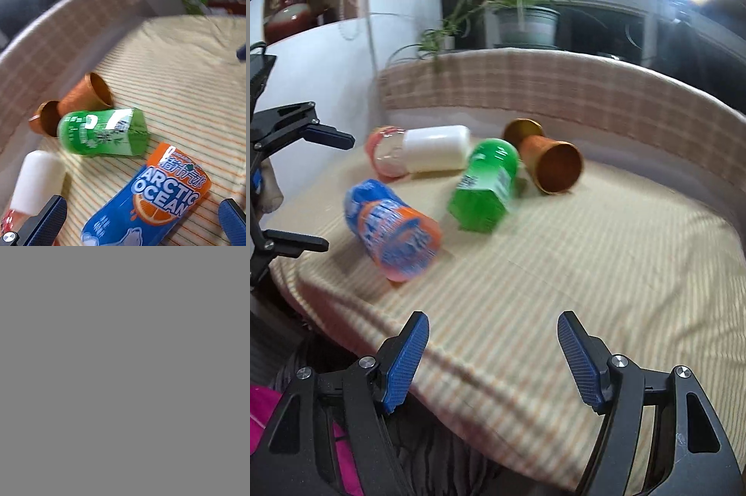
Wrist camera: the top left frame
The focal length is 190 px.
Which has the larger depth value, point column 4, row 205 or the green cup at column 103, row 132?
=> point column 4, row 205
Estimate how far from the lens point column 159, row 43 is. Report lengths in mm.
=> 373 millimetres
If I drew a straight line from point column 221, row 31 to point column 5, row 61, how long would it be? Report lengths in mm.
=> 438 millimetres
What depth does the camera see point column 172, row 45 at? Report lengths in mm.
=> 347 millimetres
